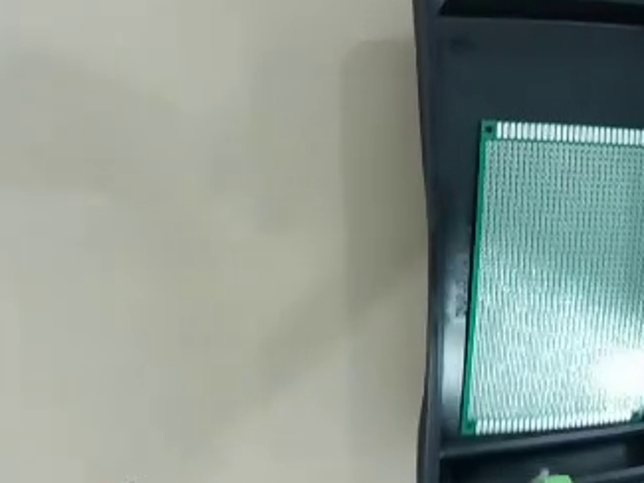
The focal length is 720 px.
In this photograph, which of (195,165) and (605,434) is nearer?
(195,165)

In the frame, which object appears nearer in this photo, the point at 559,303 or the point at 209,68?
the point at 209,68

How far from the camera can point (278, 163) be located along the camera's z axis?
244 millimetres

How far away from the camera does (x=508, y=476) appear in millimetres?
254

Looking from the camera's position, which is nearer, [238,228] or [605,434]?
[238,228]

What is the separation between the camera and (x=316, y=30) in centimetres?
23.6

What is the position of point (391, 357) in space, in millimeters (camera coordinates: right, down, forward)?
(26, 43, 262)

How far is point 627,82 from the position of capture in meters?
0.246

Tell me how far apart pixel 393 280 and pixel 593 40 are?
116 mm

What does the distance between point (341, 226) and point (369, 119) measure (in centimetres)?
3.9

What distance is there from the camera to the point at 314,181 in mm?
246

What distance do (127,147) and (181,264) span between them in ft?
0.148

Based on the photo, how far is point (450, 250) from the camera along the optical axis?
0.830 feet

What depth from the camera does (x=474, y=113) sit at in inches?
9.62

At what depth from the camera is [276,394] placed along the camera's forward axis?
261mm

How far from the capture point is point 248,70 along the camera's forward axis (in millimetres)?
237

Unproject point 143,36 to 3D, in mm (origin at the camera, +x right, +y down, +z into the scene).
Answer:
(-61, -70, 231)

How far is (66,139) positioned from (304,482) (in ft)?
0.518

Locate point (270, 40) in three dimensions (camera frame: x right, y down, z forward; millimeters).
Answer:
(-18, -68, 235)

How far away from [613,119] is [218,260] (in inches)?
6.07

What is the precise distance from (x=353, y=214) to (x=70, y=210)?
10.0 centimetres
